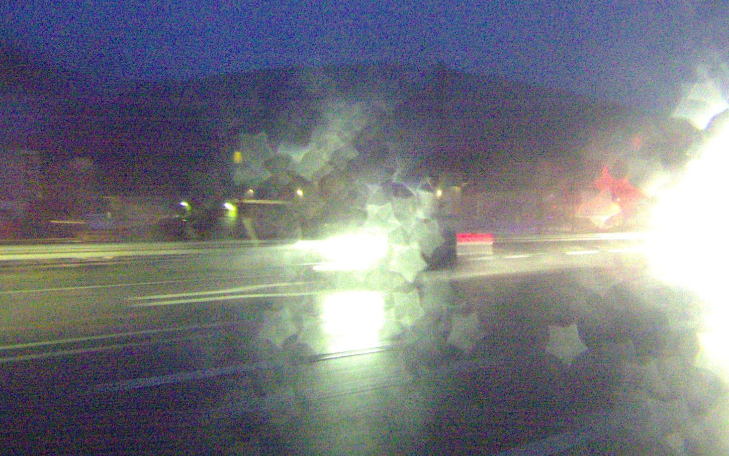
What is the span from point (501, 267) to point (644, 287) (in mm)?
3746

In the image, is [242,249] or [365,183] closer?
[242,249]

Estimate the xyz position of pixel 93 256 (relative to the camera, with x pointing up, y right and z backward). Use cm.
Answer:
(-61, -609, -1109)

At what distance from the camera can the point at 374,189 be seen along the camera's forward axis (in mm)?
64106

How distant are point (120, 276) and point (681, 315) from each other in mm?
11102

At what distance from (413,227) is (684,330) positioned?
7.75 m

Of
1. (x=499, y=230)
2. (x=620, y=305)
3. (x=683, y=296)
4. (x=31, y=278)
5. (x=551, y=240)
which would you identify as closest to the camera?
(x=620, y=305)

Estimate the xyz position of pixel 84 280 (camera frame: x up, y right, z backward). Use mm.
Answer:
(-1096, -6160, -10870)

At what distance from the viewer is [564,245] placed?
2152 cm

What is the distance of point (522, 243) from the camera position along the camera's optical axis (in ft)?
67.0

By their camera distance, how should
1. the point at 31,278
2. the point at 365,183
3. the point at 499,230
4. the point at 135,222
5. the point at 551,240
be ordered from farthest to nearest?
the point at 365,183 > the point at 135,222 > the point at 551,240 > the point at 499,230 > the point at 31,278

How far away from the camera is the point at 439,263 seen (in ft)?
38.6

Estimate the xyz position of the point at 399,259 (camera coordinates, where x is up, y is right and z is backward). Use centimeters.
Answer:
(-68, 81, -1119)

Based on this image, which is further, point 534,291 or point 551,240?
point 551,240

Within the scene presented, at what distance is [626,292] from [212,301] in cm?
745

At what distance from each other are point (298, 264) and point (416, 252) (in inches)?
157

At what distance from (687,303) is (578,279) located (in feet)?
10.1

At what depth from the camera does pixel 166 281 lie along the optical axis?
1195cm

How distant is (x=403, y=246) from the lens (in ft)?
36.7

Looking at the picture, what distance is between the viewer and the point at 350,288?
952 cm

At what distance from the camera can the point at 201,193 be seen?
133 ft

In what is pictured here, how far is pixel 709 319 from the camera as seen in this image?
714cm

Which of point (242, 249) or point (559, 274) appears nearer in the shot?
point (559, 274)
